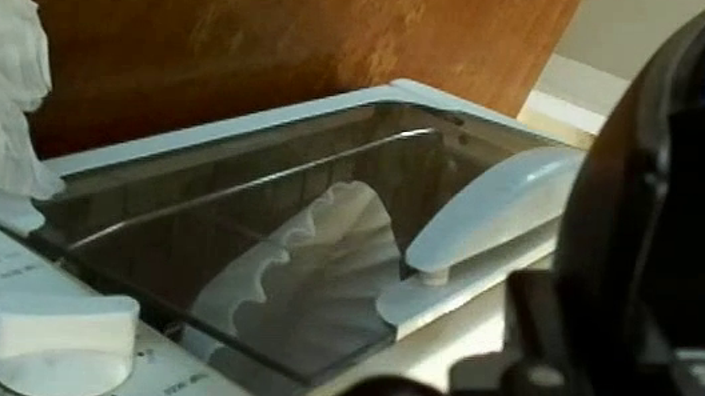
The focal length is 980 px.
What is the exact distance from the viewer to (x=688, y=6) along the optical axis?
2454mm

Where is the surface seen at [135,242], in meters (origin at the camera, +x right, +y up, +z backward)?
(-0.076, -0.016, -0.346)

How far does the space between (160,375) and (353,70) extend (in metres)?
0.33

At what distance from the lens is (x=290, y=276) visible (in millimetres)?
346

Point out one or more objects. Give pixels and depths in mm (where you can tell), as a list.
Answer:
- black dish [612,147]
- white fluted dish [311,279]: 346 mm

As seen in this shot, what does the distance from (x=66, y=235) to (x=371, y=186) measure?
0.16 metres

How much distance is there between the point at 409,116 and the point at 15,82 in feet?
0.76

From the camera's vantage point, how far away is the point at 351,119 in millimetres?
514

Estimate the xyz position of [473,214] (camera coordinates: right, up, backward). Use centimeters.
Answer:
(4.1, -0.6, -33.4)

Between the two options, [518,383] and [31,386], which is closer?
[518,383]

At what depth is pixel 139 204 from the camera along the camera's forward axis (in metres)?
0.38

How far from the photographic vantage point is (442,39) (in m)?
0.65

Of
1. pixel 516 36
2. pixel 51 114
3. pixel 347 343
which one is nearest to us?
pixel 347 343

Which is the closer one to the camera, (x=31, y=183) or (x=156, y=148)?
(x=31, y=183)

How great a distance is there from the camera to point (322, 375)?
0.917 ft

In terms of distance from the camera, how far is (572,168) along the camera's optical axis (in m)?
0.38

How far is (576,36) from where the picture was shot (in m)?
2.55
